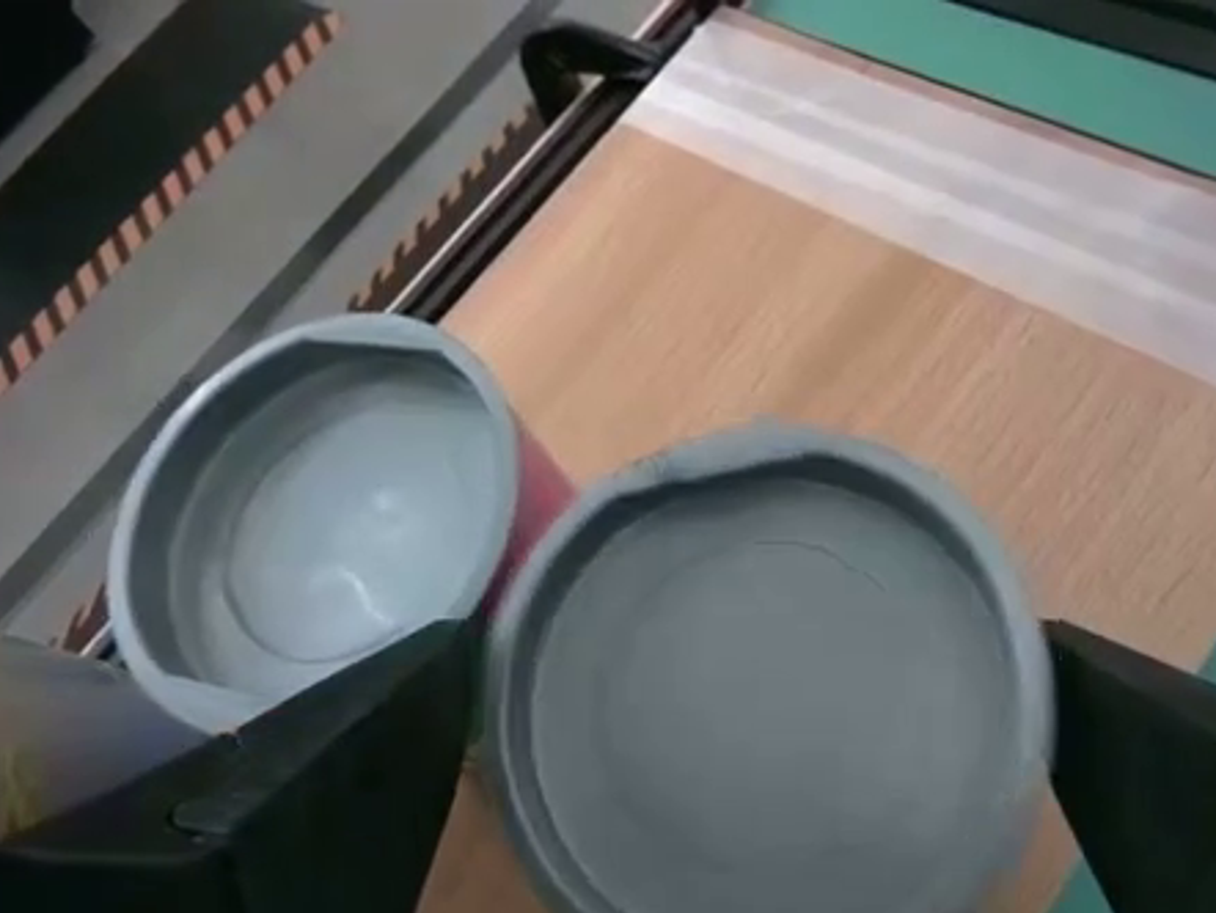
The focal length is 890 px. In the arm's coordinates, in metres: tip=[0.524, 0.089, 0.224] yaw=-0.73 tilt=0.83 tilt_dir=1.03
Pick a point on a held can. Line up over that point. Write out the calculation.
Held can: at (768, 702)
Spot straight below the gripper: (753, 658)
Gap right in the picture ≈ 0.002 m
Gap up in the picture ≈ -0.006 m
Picture right, in the arm's axes = (cos(yaw), sin(yaw)) = (cos(-0.73), sin(-0.73)) = (0.745, -0.667)
Picture up, in the arm's axes = (-sin(yaw), cos(yaw)) = (0.667, 0.745)
Move = gap right * picture right + gap up * picture up = 0.002 * (0.745, -0.667) + (-0.006) * (0.667, 0.745) = (-0.003, -0.006) m
New position = tip + move = (0.524, 0.089) + (-0.003, -0.006) = (0.521, 0.083) m
Distance to move = sqrt((-0.003)^2 + (-0.006)^2) = 0.007 m
Already lined up (within 0.02 m)? 0.007 < 0.02, so yes
